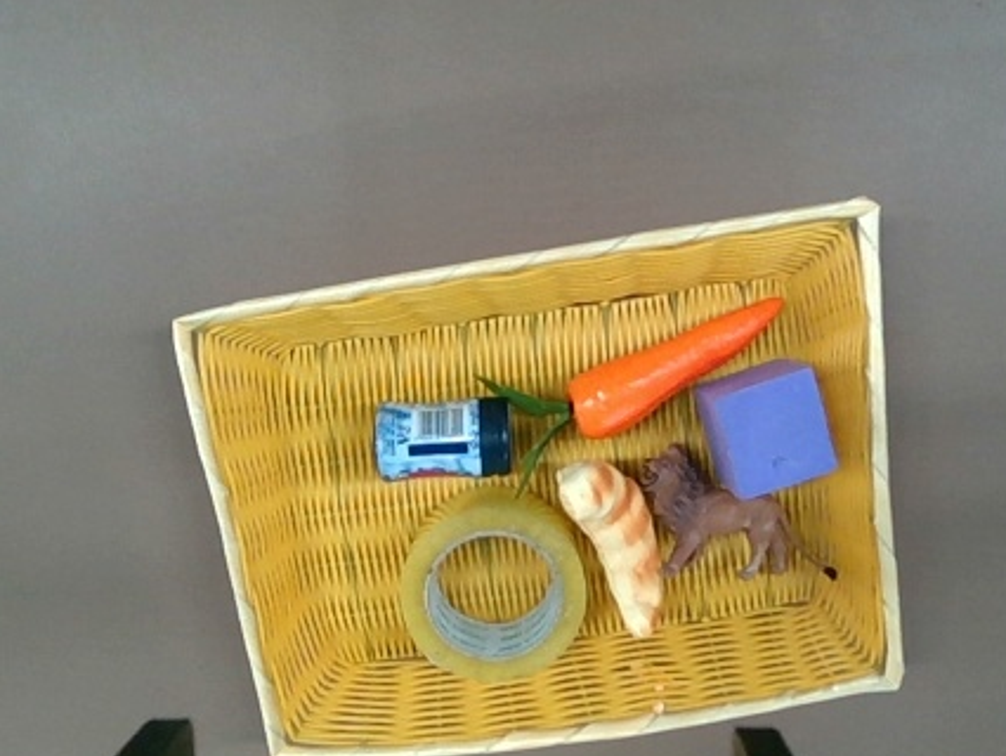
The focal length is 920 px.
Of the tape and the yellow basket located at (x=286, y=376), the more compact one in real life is the tape.
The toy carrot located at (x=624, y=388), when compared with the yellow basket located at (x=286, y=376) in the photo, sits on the right.
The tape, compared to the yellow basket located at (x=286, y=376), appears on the right side in the image.
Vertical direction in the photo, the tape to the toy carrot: up.
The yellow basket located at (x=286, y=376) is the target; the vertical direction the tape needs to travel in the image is up.
